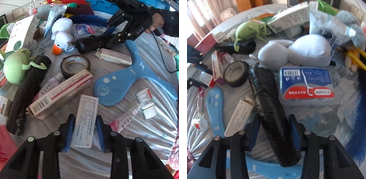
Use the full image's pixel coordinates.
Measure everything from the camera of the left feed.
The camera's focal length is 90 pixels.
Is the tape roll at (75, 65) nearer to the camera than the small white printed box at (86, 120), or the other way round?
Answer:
I'd say the small white printed box.
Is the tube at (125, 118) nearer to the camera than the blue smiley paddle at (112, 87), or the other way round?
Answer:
I'd say the tube.
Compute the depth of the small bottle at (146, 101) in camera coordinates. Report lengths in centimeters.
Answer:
Close to 12.0 centimeters.
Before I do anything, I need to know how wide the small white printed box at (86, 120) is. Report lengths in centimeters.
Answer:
Probably around 2.6 centimeters.
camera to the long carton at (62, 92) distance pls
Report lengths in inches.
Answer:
Around 4.4 inches.
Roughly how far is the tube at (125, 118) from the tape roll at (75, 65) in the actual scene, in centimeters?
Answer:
Around 13.2 centimeters.
